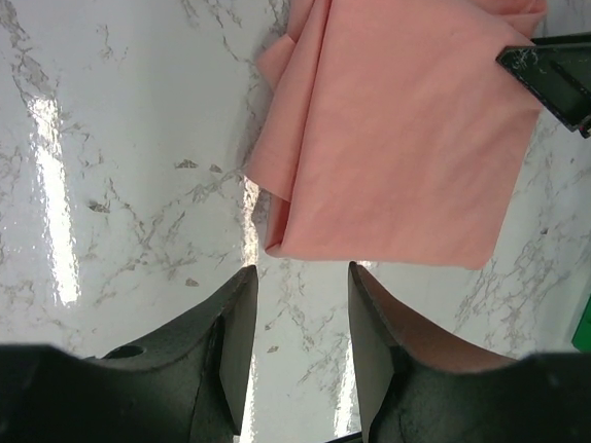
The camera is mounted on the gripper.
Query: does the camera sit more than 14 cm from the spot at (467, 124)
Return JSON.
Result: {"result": true}
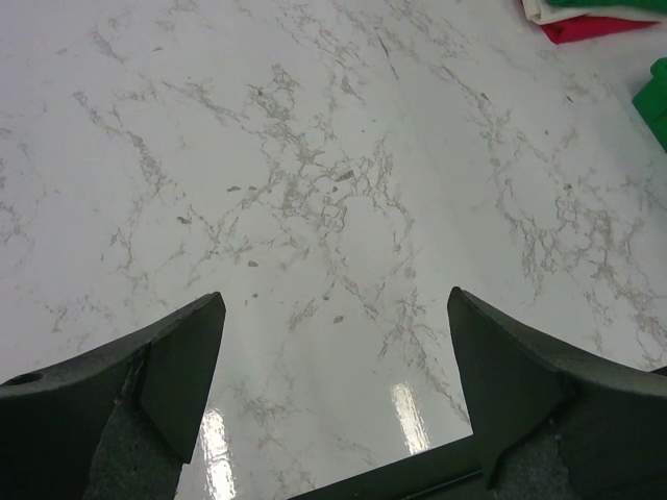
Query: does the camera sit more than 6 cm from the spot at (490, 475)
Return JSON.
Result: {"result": true}
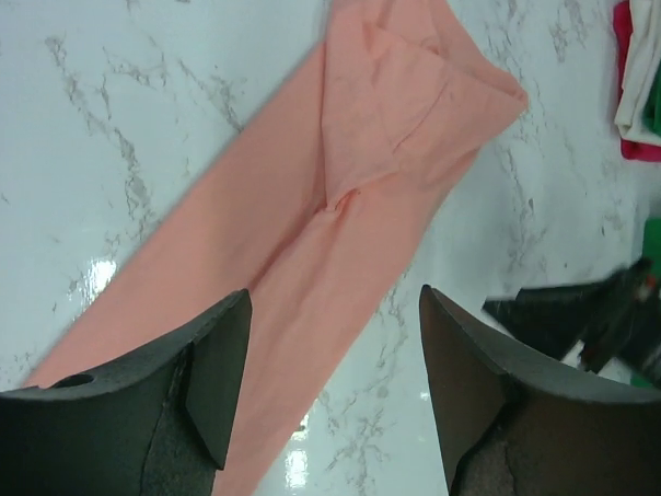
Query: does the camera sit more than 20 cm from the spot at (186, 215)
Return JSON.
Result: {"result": true}
